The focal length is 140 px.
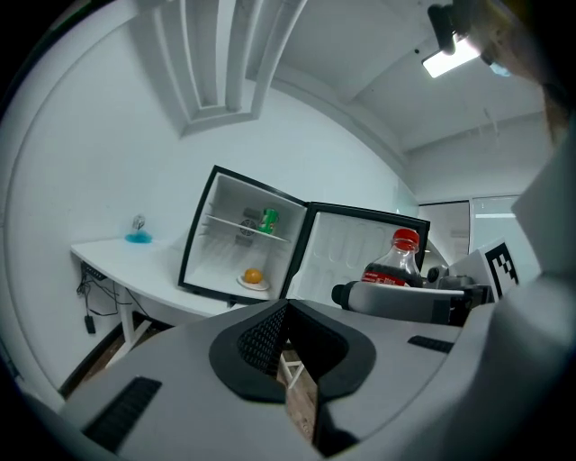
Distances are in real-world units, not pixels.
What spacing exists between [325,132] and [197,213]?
57.00 inches

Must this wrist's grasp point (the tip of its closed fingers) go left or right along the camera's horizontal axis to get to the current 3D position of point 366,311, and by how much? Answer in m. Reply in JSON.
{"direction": "right", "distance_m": 0.043}

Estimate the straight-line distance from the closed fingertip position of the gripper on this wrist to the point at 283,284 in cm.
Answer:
46.3

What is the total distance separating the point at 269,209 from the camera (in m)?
0.589

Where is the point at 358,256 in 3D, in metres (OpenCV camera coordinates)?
(0.226, 0.077, 0.400)

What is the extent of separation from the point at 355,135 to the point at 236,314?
2023 millimetres

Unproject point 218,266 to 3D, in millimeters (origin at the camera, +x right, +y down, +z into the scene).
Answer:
(-354, 179, 639)

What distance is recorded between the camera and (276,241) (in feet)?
2.358

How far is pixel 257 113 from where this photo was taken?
3.193 ft

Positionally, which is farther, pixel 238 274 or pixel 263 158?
pixel 263 158

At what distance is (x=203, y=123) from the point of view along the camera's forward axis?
824 millimetres

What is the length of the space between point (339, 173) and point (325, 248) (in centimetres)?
109.7

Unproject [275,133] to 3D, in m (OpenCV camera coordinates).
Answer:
(-0.102, -0.854, 1.026)

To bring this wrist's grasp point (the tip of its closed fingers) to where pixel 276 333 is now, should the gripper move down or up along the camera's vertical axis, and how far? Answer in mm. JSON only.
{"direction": "down", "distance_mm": 21}

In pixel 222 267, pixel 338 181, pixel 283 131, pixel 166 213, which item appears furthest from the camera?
pixel 338 181

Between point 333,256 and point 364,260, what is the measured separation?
0.333 ft

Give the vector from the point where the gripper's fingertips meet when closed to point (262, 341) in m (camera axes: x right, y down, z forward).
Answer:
(-0.024, 0.015, -0.039)

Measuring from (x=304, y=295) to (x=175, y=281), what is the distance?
52.8 cm

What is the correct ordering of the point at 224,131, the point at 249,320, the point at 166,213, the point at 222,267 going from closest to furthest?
the point at 249,320 < the point at 222,267 < the point at 166,213 < the point at 224,131

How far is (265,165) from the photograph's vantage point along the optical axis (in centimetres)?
99.7

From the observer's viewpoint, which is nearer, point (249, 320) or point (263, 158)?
point (249, 320)

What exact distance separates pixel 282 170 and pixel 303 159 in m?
0.246

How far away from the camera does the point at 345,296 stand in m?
0.085

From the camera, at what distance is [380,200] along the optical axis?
59.24 inches

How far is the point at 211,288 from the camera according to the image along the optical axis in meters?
0.449

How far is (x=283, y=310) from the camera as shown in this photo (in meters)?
0.095
